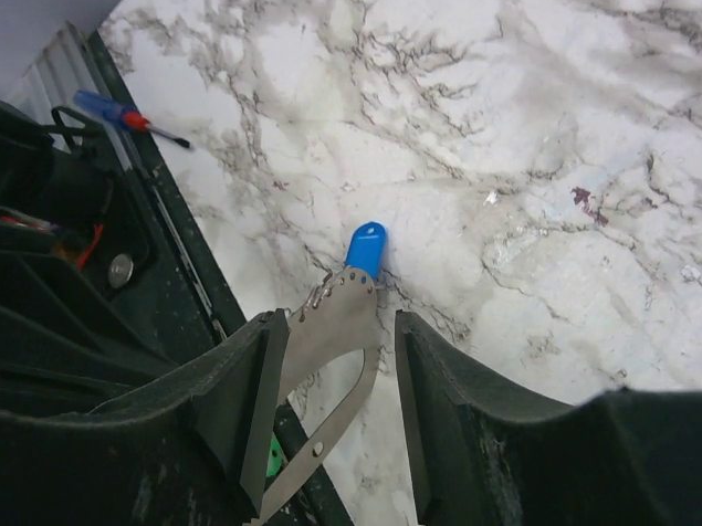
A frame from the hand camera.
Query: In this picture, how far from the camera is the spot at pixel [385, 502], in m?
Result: 0.234 metres
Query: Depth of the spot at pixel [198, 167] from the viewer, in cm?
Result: 36.7 centimetres
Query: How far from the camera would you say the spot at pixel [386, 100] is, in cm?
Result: 29.8 centimetres
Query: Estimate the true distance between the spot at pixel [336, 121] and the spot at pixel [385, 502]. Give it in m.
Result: 0.248 metres
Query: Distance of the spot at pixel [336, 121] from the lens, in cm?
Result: 31.3 centimetres
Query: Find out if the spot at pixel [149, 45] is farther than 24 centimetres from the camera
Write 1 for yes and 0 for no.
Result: 1
